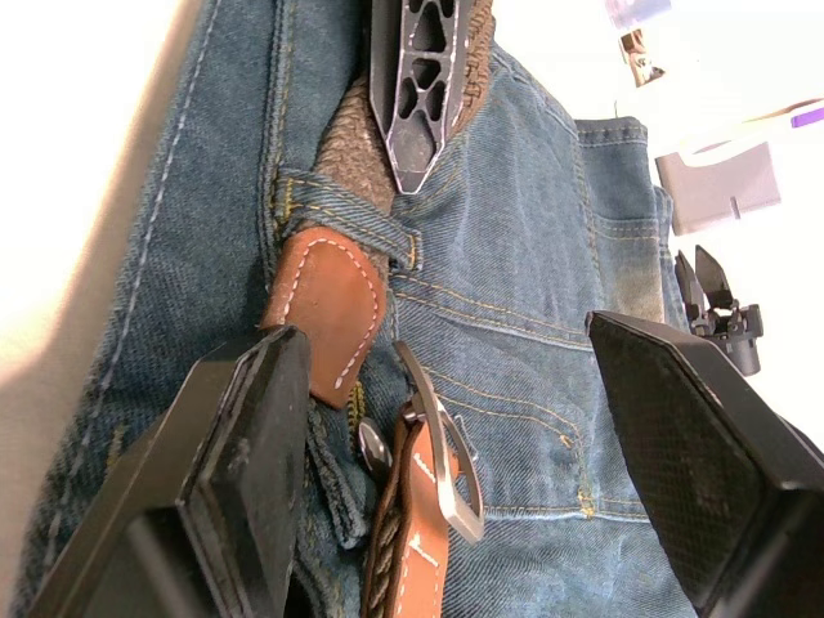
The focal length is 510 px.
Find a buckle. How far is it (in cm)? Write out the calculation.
Pixel: (465, 518)
Opposite edges: (402, 342), (477, 540)
Apparent span = √((477 - 402)² + (540 - 342)²) = 212 px
True span ≈ 4.9 cm
Distance = focal length × true span / apparent span = 510 × 4.9 / 212 = 11.8 cm
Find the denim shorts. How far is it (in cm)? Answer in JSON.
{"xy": [536, 225], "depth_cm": 24.1}
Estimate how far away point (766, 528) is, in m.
0.06
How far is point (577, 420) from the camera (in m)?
0.22
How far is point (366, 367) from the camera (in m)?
0.13
